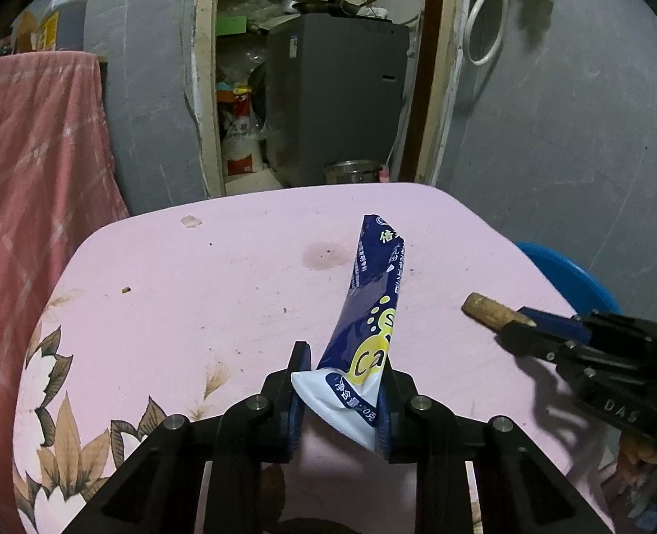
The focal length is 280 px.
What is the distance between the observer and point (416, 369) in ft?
0.445

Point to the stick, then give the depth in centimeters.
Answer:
[484,309], 15.8 centimeters

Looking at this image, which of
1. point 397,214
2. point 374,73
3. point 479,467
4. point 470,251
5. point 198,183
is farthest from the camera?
point 374,73

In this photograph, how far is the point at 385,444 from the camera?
0.068 metres

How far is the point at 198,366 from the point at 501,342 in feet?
0.601

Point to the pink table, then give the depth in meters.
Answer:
(199, 291), 0.172 meters

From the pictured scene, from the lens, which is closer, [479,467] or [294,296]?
[479,467]

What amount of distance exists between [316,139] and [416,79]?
46.6cm

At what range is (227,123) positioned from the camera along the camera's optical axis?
1.333 m

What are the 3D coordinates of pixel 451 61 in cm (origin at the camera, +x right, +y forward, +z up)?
(38.2, 63.3, 66.2)

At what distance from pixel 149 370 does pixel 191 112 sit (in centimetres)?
60.4

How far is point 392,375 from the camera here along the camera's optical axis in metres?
0.091

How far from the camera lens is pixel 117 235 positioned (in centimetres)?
21.8

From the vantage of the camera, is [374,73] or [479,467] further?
[374,73]

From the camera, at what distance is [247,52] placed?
1.275 meters

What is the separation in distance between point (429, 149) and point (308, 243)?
0.835 m

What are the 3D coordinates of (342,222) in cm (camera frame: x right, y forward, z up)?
(1.2, 24.6, 4.0)

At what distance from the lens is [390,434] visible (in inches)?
2.58

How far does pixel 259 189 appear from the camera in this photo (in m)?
1.358
